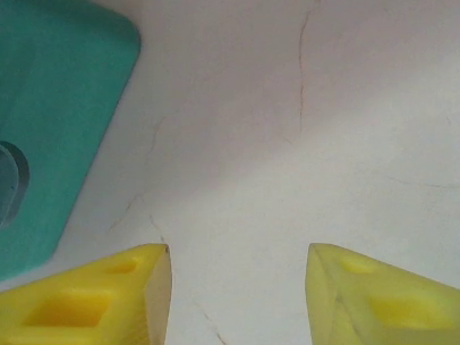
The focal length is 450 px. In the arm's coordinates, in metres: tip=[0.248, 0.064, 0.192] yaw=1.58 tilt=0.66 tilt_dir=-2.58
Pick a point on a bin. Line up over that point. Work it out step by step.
Bin: at (43, 97)
Going straight down, the gripper lands at: (353, 190)
Gap right in the image ≈ -0.162 m
Gap up in the image ≈ 0.052 m
Image right, in the arm's axes = (cos(yaw), sin(yaw)) = (cos(1.58), sin(1.58)) = (-0.009, 1.000)
Image up, in the arm's axes = (-sin(yaw), cos(yaw)) = (-1.000, -0.009)
Move = gap right · image right + gap up · image up = -0.162 · (-0.009, 1.000) + 0.052 · (-1.000, -0.009) = (-0.051, -0.162) m
Goal = tip + move = (0.248, 0.064) + (-0.051, -0.162) = (0.197, -0.098) m
Length of the move = √((-0.051)² + (-0.162)²) = 0.170 m
Lined up before moving (within 0.02 m)? 0.170 ≥ 0.02, so no
